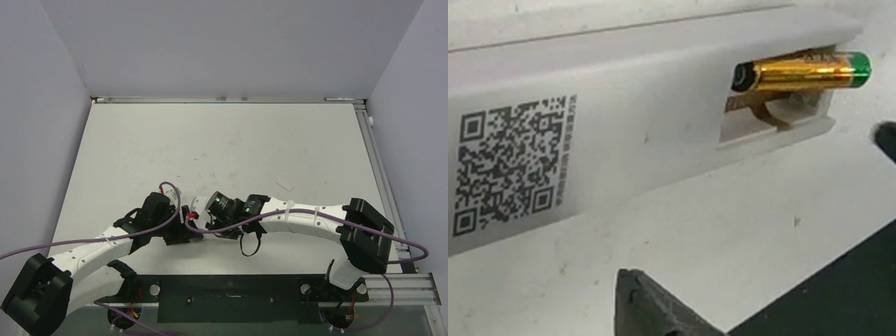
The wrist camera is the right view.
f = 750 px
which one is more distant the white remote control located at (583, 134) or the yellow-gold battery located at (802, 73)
the yellow-gold battery
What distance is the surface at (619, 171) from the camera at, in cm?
approx. 16.9cm
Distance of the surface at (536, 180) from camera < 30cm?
yes
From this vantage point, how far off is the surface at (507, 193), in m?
approx. 0.145m
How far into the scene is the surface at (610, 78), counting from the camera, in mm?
approx. 155mm
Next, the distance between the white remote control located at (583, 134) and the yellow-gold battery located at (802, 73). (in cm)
approx. 7.2cm
